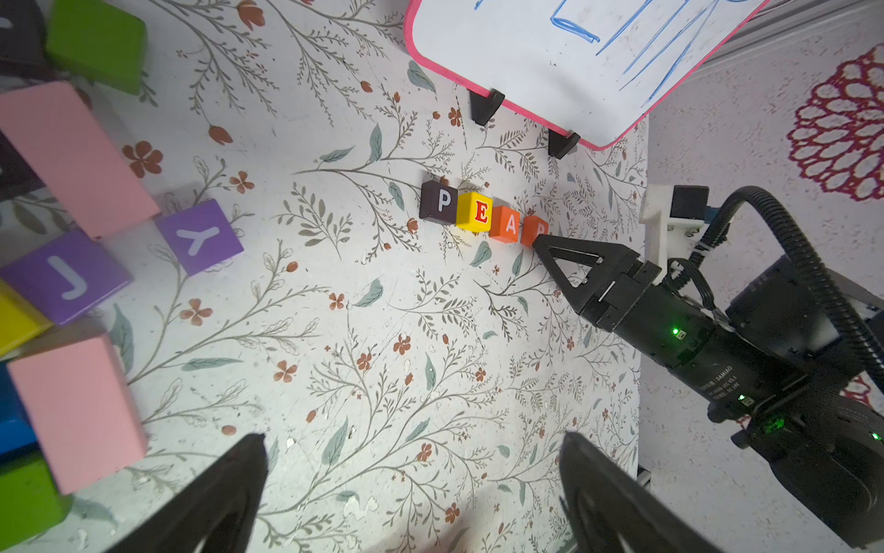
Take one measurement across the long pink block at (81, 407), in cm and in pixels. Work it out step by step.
True span ≈ 6.1 cm
Edge pixels: (56, 348), (109, 474)
Span in the image = sqrt((109 - 56)^2 + (474 - 348)^2) = 137 px
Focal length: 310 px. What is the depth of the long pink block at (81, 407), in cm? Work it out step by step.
Depth = focal length * true span / span in the image = 310 * 6.1 / 137 = 13.8 cm
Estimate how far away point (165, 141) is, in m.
0.167
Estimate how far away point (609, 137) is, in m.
0.401
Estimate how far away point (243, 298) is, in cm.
19.1
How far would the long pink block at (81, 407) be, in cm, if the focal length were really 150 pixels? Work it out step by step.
Depth = focal length * true span / span in the image = 150 * 6.1 / 137 = 6.7 cm
